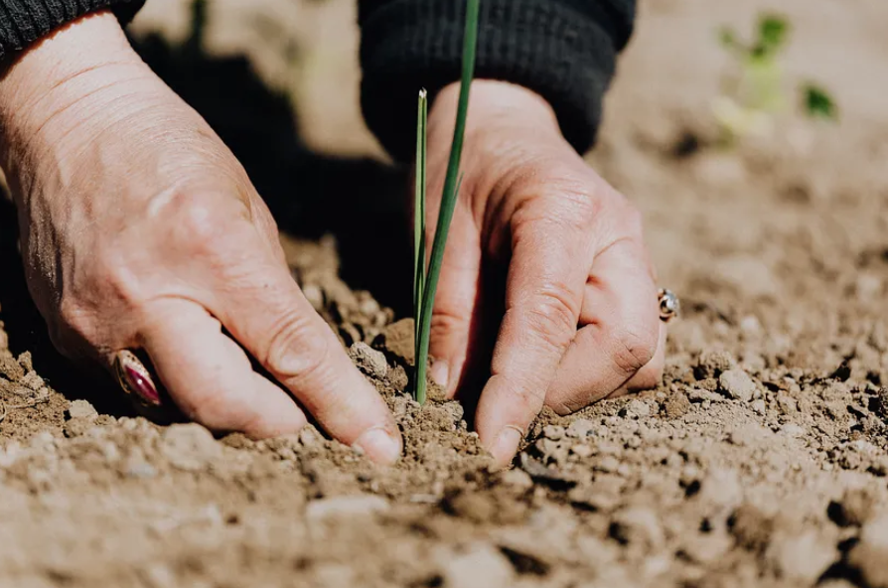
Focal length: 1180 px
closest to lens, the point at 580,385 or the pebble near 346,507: the pebble near 346,507
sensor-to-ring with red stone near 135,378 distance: 30.2 cm
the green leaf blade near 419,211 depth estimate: 31.8 cm
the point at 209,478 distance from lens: 28.5 cm
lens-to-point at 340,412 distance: 30.6 cm
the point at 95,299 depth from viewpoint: 30.5 cm
